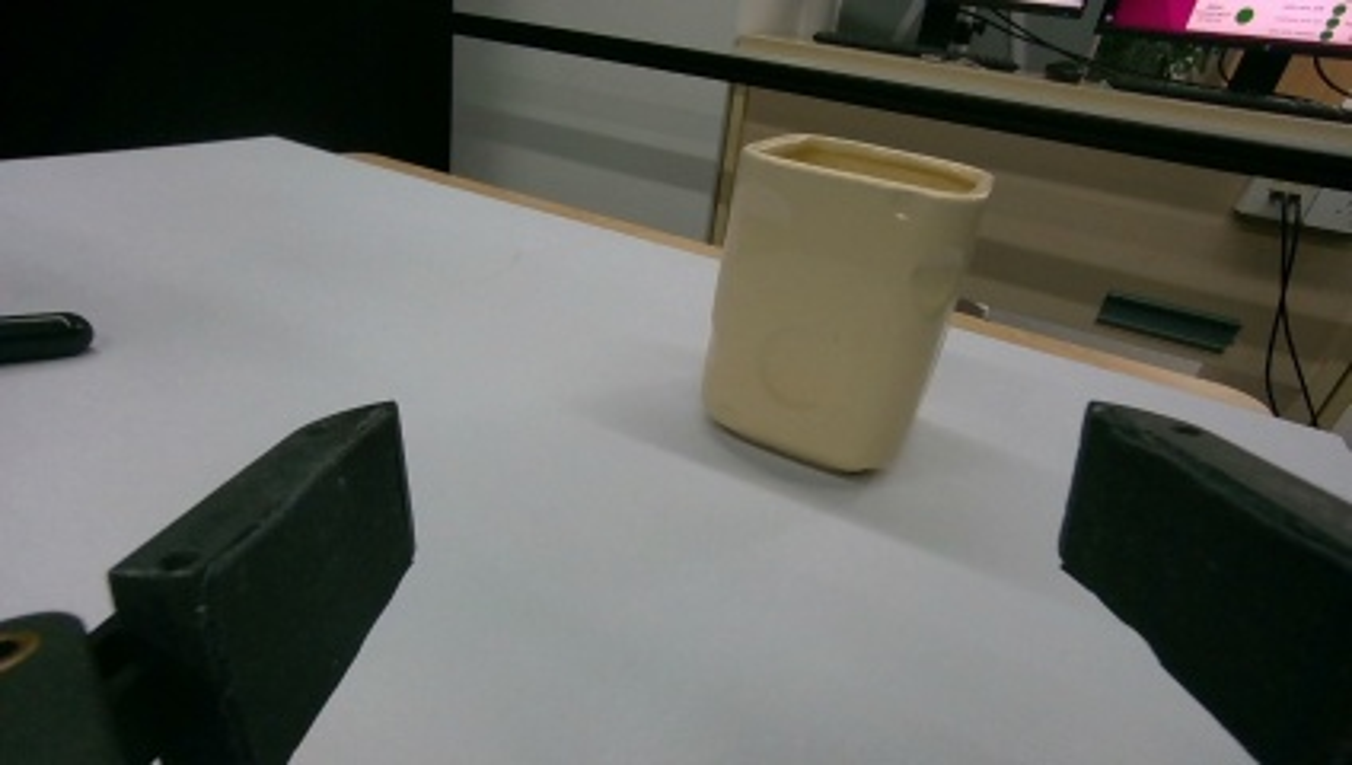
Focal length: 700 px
Input: Looking at this picture, how long is the cream cup? No need to be exact. Write numbers in words.
Output: thirteen centimetres
Input: Quick one: is the cream cup under 20 centimetres wide? Reply YES or NO.
Output: YES
